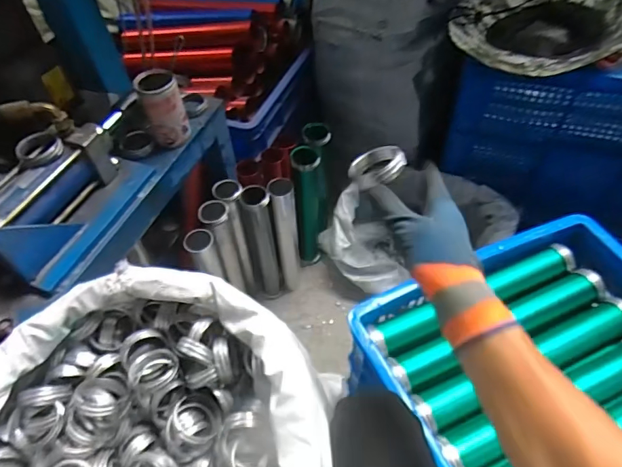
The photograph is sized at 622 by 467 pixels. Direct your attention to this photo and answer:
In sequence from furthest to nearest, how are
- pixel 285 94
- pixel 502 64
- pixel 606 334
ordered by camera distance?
pixel 285 94, pixel 502 64, pixel 606 334

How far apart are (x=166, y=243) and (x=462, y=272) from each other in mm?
832

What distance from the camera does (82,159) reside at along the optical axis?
597 millimetres

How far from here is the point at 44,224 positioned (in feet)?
1.789

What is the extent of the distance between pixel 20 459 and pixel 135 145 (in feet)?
1.556

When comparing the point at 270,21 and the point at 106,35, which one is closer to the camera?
the point at 106,35

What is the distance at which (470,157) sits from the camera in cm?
106.5

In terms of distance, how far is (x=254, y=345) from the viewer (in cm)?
46.1

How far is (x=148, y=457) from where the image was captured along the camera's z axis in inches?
19.00

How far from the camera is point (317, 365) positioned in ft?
3.342

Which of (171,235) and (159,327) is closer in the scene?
(159,327)

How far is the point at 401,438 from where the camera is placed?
0.493 meters

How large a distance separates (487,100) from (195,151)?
62.4 cm

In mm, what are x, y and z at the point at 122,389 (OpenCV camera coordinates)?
(-232, 191, 520)

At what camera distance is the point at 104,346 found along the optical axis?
0.540 meters

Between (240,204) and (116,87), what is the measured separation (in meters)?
0.296

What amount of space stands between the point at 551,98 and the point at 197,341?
0.840 metres

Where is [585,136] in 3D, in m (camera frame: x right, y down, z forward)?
(0.574, -0.203, 0.948)

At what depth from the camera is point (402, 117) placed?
1.108m

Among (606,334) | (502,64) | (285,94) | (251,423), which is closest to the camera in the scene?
(251,423)

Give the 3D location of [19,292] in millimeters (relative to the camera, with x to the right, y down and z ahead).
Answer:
(-377, 76, 538)

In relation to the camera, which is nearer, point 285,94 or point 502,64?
point 502,64

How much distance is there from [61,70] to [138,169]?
0.202 m
